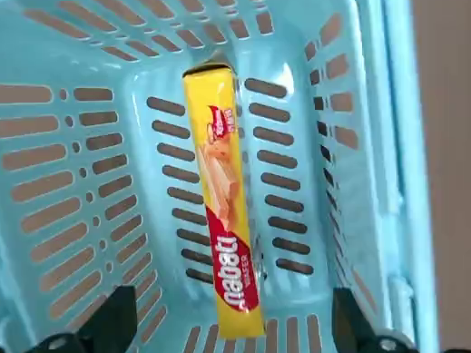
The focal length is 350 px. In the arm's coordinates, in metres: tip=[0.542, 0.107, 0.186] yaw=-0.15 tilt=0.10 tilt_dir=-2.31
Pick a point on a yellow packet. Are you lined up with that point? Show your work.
Yellow packet: pixel (225, 239)
Where the gripper would land: (252, 224)
Gap right in the image ≈ -0.018 m
Gap up in the image ≈ -0.008 m
Image right, in the arm's axes = (cos(yaw), sin(yaw)) = (cos(-0.15), sin(-0.15)) = (0.989, -0.149)
Image up, in the arm's axes = (-sin(yaw), cos(yaw)) = (0.149, 0.989)
Move = gap right × image right + gap up × image up = -0.018 × (0.989, -0.149) + (-0.008) × (0.149, 0.989) = (-0.019, -0.005) m
New position = tip + move = (0.542, 0.107) + (-0.019, -0.005) = (0.523, 0.102) m
Distance to move = √((-0.019)² + (-0.005)²) = 0.01965 m
Lined up (within 0.02 m)? 0.01965 < 0.02, so yes
